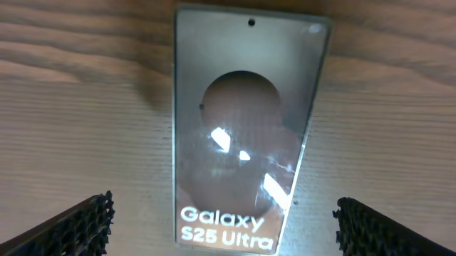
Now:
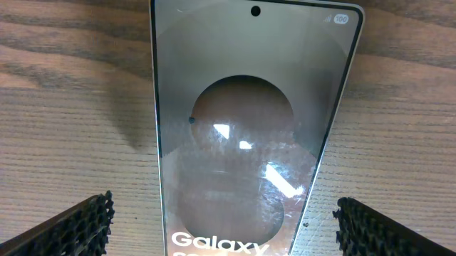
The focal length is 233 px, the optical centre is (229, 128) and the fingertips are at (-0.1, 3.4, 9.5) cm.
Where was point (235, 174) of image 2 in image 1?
[235, 153]
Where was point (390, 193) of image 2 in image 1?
[365, 174]
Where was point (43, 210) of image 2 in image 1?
[70, 188]
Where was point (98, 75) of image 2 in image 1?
[129, 72]
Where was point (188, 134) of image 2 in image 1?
[198, 118]
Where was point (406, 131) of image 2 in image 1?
[374, 118]
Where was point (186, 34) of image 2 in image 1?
[199, 40]
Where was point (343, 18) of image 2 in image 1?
[316, 28]
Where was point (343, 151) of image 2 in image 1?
[324, 136]
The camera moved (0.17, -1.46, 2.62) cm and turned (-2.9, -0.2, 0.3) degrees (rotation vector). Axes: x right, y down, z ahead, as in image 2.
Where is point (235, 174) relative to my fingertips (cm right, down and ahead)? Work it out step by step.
In image 1: (235, 153)
Lens distortion: small
Without the rotation = (235, 153) rotated by (2.9, 0.2, -0.3) degrees = (236, 141)
Disparity in y = 141 − 174 = -33 px
Pixels from centre = 141 − 128 = 13 px
Depth = (focal length × move down − pixels from centre × move ahead) ÷ disparity = (233 × (-1.46) − 13 × 2.62) ÷ (-33) = (-340.18 − 34.06) ÷ (-33) = -374.24 ÷ (-33) = 11.3 cm
Right of the camera = (x − centre x) × depth ÷ focal length = (235 − 229) × 11.3 ÷ 233 = 0.3 cm
Down from the camera = (y − centre y) × depth ÷ focal length = (174 − 128) × 11.3 ÷ 233 = 2.2 cm
From the fingertips = (right, down, depth) − fingertips = (0.3, 2.2, 11.3) − (-0.1, 3.4, 9.5) = (0.4, -1.2, 1.8) cm
If I closed now, would that point be between the fingertips? no
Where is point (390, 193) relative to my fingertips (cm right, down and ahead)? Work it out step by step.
In image 1: (365, 174)
Lens distortion: small
Without the rotation = (365, 174) rotated by (2.9, 0.2, -0.3) degrees = (365, 161)
Disparity in y = 161 − 193 = -32 px
Pixels from centre = 161 − 128 = 33 px
Depth = (focal length × move down − pixels from centre × move ahead) ÷ disparity = (233 × (-1.46) − 33 × 2.62) ÷ (-32) = (-340.18 − 86.46) ÷ (-32) = -426.64 ÷ (-32) = 13.3 cm
Right of the camera = (x − centre x) × depth ÷ focal length = (390 − 229) × 13.3 ÷ 233 = 9.2 cm
Down from the camera = (y − centre y) × depth ÷ focal length = (193 − 128) × 13.3 ÷ 233 = 3.7 cm
From the fingertips = (right, down, depth) − fingertips = (9.2, 3.7, 13.3) − (-0.1, 3.4, 9.5) = (9.3, 0.3, 3.8) cm
If I closed now, would that point be between the fingertips? no
